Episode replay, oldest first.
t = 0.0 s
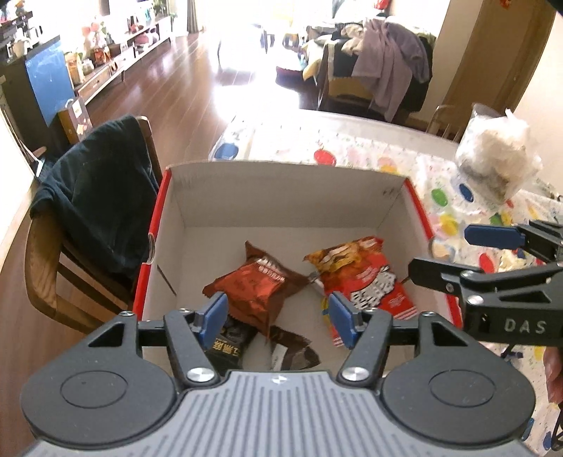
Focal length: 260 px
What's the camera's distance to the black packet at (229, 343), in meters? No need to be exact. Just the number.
0.23
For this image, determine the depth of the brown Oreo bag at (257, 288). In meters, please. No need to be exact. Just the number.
0.25
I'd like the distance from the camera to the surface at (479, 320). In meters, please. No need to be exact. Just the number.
0.08
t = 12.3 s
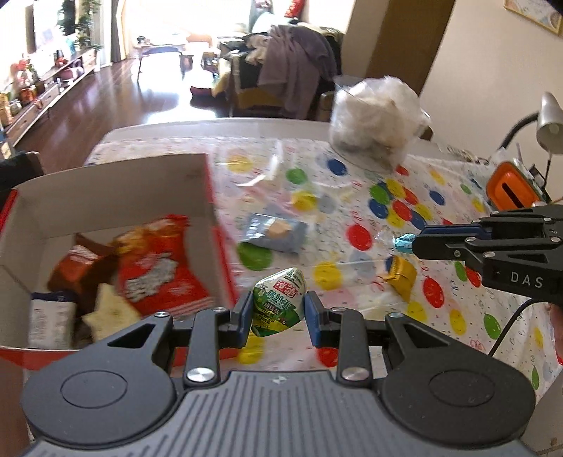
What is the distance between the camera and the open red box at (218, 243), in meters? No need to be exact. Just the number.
0.23
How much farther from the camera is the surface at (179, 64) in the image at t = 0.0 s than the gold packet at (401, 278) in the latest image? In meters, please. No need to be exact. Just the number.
2.13
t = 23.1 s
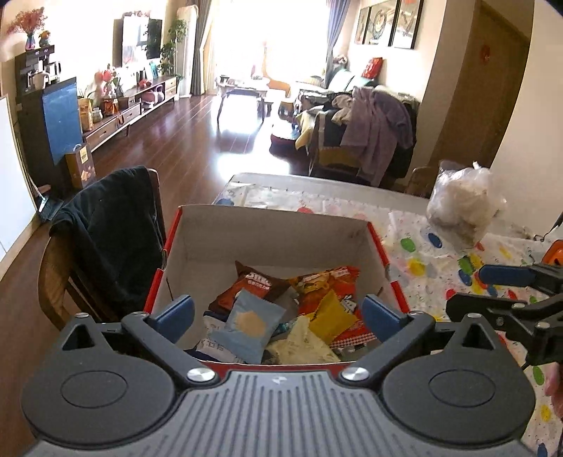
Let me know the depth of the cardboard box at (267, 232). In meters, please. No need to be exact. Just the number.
0.38
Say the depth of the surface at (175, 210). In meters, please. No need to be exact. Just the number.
1.73
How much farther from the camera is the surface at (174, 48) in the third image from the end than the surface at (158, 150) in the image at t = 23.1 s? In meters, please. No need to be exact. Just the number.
0.47
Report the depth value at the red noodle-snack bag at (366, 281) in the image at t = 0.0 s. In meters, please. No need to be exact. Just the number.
0.25
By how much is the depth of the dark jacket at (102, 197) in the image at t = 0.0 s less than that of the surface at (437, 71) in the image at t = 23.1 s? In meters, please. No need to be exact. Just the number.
1.17
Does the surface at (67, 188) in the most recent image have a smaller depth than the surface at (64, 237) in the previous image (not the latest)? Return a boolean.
False
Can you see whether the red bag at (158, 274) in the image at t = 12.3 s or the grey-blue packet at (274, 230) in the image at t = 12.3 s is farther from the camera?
grey-blue packet
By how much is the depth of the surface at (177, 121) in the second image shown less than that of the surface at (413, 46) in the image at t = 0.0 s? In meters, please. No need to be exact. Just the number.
0.78
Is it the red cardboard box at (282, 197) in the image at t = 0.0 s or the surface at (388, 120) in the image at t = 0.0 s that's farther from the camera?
surface at (388, 120) in the image at t = 0.0 s
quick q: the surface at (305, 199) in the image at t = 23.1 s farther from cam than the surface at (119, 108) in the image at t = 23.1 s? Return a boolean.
False
